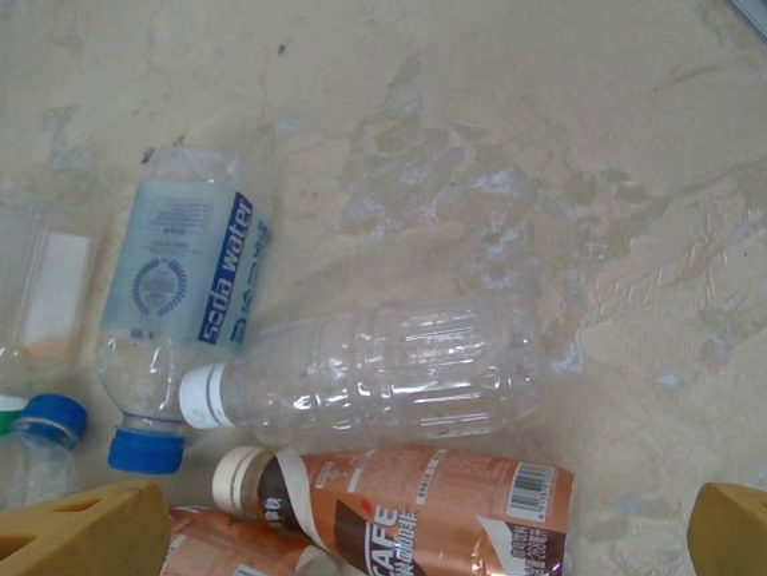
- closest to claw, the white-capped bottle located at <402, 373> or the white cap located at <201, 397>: The white-capped bottle
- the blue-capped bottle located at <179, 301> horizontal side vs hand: Left
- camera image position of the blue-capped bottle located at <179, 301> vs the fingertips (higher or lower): Higher
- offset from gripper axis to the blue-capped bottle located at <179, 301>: Left 116 mm and down 30 mm
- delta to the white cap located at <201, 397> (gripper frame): Left 104 mm, down 67 mm and forward 126 mm
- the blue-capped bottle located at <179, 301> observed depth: 243 mm
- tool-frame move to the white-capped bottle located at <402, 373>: Left 10 mm, down 40 mm and forward 106 mm
